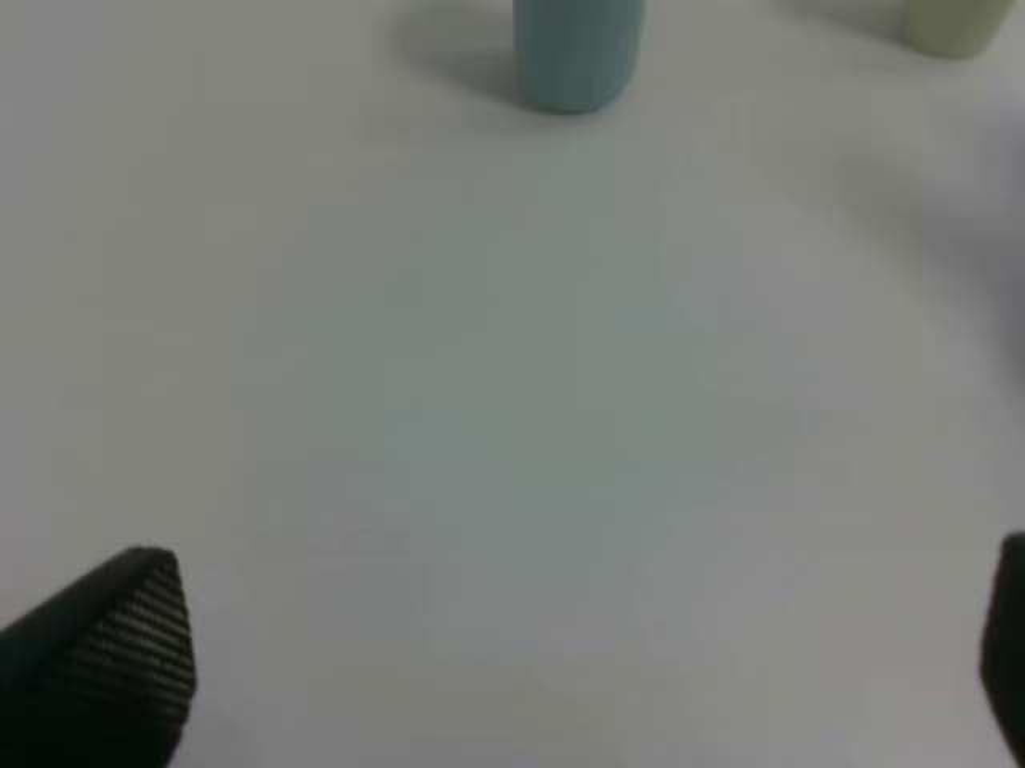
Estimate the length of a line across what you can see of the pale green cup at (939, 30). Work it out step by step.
True size ~ 5.0 cm
Edge pixels: (896, 30), (998, 30)
Size in pixels = 998 - 896 = 102 px
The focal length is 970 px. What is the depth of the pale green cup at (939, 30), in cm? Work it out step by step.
Depth = focal length * true size / size in pixels = 970 * 5.0 / 102 = 47.5 cm
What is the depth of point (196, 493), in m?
0.350
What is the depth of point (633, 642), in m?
0.313
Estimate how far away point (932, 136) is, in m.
0.470
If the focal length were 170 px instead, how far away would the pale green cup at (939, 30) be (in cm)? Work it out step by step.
Depth = focal length * true size / size in pixels = 170 * 5.0 / 102 = 8.3 cm
